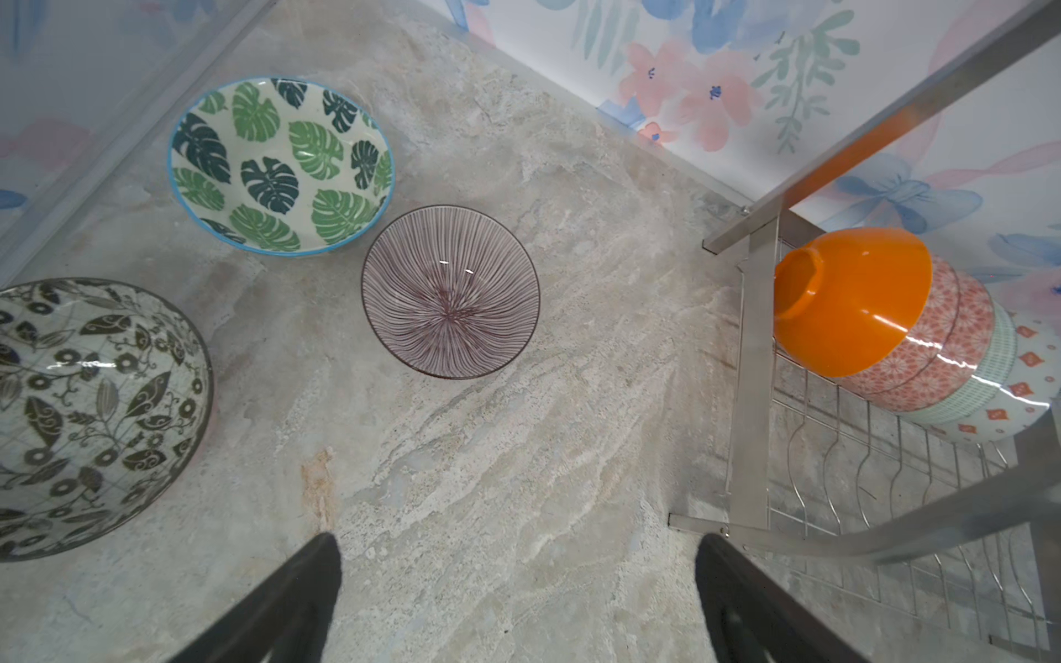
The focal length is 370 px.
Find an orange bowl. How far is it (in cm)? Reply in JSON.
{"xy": [852, 284], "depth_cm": 26.5}
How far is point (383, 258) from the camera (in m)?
0.241
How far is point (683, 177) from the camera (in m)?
0.416
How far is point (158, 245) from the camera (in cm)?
24.7
